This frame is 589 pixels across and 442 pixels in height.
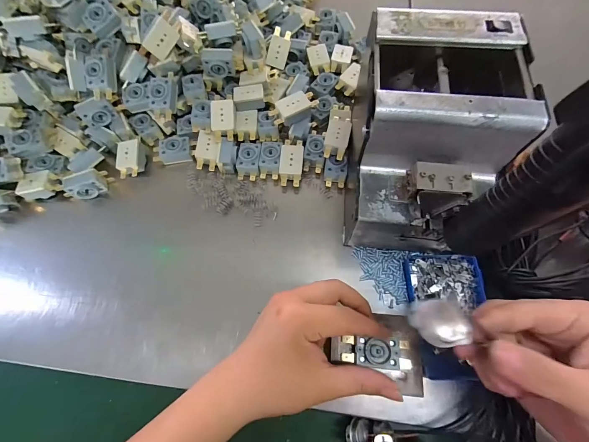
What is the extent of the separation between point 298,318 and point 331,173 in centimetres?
18.9

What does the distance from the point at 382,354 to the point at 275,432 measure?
132 mm

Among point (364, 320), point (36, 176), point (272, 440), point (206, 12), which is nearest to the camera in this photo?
point (364, 320)

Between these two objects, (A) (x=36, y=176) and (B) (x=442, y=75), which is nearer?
(B) (x=442, y=75)

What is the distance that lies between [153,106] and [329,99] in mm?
222

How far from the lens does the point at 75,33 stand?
0.362m

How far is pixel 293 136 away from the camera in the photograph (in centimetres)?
36.0

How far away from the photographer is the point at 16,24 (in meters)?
0.340

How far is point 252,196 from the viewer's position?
13.50 inches

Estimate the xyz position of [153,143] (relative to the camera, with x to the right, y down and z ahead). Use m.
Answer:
(-0.187, -0.103, 0.384)

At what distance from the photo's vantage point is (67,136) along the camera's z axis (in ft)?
1.223

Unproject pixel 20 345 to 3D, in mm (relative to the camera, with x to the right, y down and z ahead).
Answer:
(-283, 129, 299)

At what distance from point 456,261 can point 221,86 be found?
1.185 feet

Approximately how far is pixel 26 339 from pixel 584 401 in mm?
453

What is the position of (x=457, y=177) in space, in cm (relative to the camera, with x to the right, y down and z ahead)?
(13.2, -3.5, 23.3)

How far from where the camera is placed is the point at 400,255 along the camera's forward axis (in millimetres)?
311

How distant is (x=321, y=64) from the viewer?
404mm

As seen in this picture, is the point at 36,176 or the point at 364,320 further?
the point at 36,176

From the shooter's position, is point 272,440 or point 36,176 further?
point 36,176

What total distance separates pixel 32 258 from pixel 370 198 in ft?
1.284

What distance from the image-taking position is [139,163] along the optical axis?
1.189ft

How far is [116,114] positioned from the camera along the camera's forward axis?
37.3 cm

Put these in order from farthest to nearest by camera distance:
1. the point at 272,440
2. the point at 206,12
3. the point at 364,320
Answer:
the point at 206,12 > the point at 272,440 > the point at 364,320
